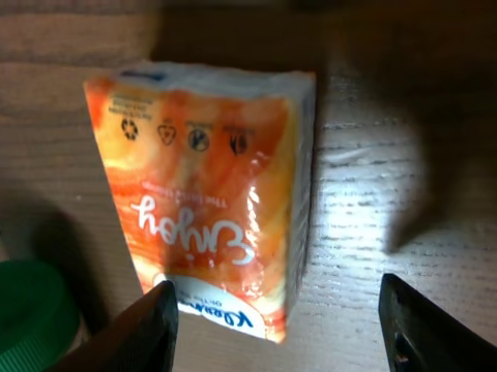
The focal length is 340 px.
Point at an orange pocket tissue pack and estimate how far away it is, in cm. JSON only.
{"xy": [204, 127], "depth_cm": 6.9}
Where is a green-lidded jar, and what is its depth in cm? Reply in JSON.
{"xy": [12, 321], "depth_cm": 13.8}
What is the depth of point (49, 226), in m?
0.153
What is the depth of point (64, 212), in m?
0.144
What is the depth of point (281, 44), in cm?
8.2
